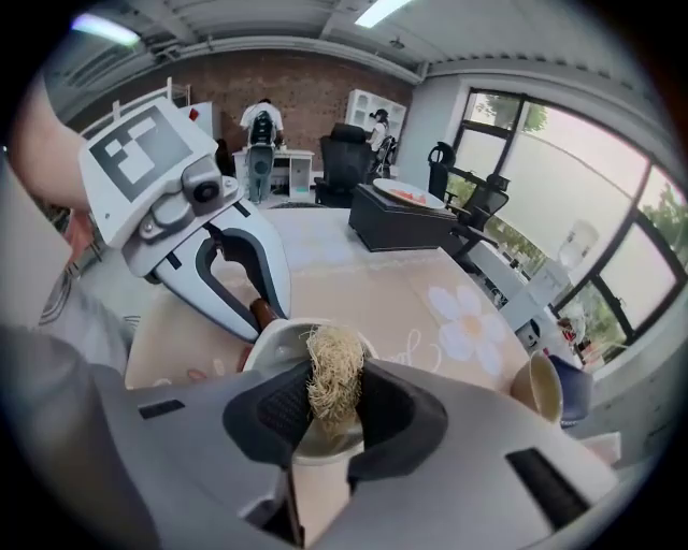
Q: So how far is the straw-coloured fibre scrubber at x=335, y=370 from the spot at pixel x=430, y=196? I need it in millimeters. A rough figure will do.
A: 383
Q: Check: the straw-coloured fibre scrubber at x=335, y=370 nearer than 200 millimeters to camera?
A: Yep.
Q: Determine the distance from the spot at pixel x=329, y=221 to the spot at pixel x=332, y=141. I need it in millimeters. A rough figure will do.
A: 1444
